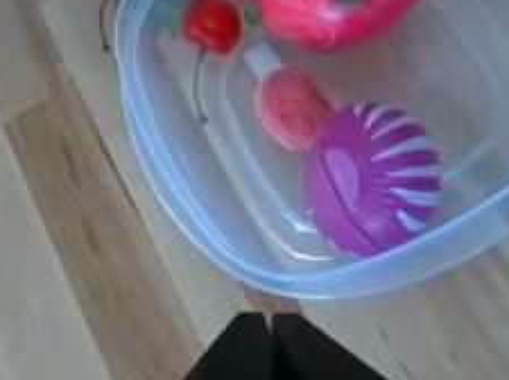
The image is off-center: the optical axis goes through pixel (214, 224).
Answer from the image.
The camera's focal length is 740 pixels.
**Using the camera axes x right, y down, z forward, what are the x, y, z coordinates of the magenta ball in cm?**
(5.6, -1.8, 26.0)

